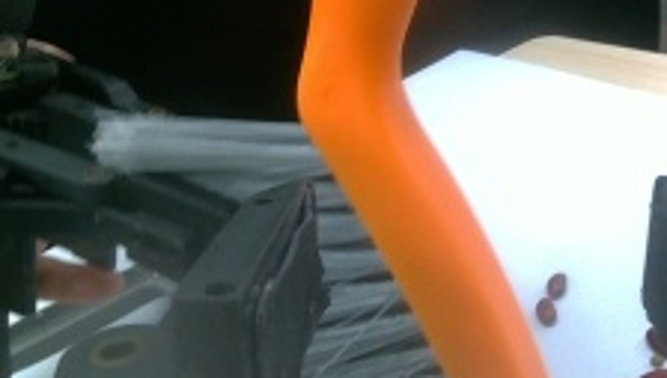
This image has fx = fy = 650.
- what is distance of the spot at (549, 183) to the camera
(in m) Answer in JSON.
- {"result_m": 0.372}
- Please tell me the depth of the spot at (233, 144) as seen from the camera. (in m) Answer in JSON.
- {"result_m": 0.159}
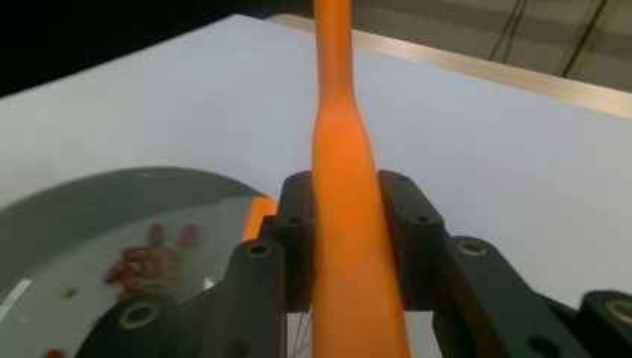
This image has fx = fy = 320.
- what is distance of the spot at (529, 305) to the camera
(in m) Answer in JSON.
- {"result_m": 0.053}
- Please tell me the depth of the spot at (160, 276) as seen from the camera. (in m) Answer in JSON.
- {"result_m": 0.177}
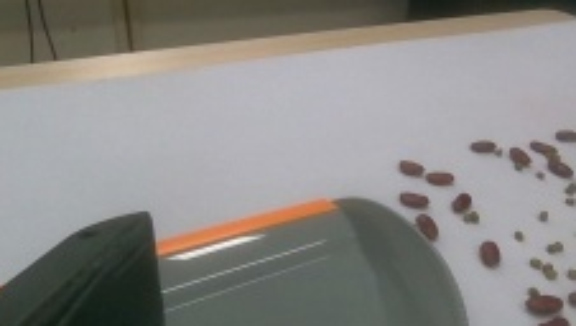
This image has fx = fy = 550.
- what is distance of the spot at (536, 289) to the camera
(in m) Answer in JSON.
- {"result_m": 0.220}
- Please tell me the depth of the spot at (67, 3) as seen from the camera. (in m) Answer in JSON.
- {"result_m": 1.356}
